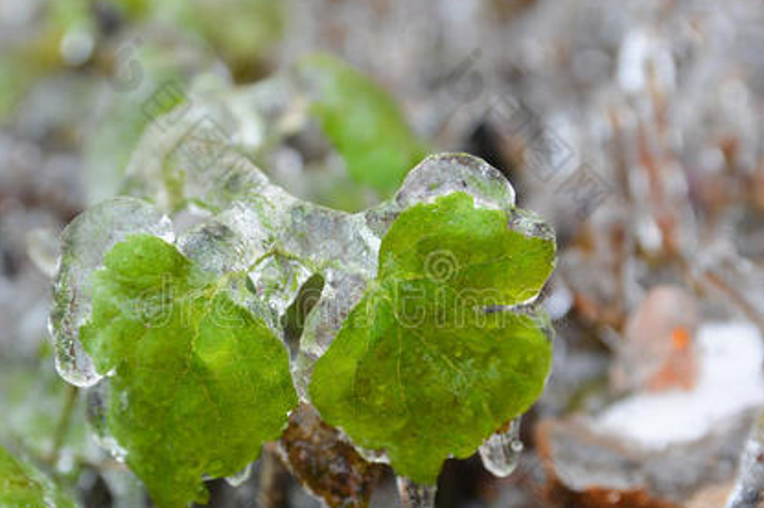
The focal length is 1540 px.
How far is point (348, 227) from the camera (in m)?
0.15
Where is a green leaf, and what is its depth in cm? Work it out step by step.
Location: (439, 337)
Opposite edges: (383, 448), (501, 212)
Size in pixels = √((501 - 383)² + (448 - 212)²) = 264 px
Actual size ≈ 2.5 cm
Distance from the camera = focal length · actual size / size in pixels = 1540 · 2.5 / 264 = 14.6 cm
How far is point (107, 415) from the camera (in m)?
0.15
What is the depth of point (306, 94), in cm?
20.0
